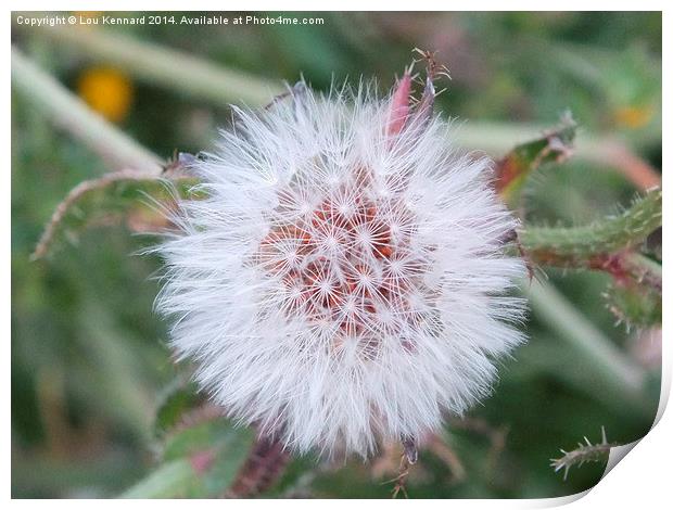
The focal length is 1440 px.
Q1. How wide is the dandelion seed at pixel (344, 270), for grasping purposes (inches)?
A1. Looks like 1.4 inches.

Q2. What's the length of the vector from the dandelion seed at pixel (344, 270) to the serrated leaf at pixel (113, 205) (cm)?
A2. It comes to 3.1 centimeters.

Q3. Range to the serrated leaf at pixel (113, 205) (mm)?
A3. 156 millimeters.

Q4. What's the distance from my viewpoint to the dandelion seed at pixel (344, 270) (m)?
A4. Looks like 0.139 meters.

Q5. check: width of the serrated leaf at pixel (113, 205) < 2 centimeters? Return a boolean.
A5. True

